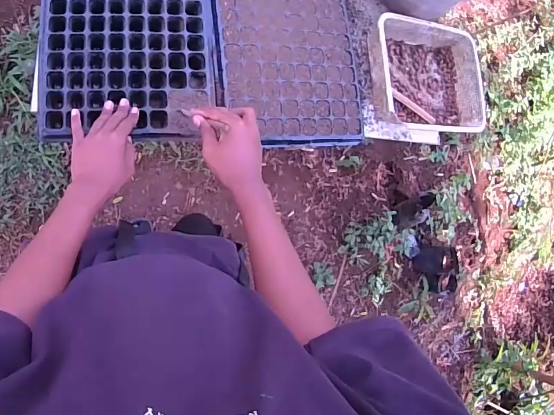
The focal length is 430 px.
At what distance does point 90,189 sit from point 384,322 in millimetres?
376

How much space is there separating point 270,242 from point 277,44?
1.242ft

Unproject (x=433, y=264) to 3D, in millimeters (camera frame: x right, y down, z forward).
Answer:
(613, 224, 1557)

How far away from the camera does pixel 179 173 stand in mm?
1393

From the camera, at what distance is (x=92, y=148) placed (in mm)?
513

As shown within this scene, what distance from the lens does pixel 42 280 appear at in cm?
38.1

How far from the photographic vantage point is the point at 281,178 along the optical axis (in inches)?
61.08

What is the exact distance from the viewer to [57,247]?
0.408m

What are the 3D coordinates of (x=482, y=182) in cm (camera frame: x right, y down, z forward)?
(95.7, -8.2, 178.7)

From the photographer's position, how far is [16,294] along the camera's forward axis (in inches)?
13.91

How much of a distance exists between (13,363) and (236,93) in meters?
0.534

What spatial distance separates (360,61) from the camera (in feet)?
2.673

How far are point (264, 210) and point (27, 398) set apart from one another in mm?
340

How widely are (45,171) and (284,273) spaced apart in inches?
42.51

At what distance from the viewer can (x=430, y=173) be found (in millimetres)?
1661

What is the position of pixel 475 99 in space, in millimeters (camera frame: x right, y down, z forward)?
(469, -220, 874)

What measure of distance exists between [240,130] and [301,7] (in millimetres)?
341

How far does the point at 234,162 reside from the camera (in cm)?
51.7
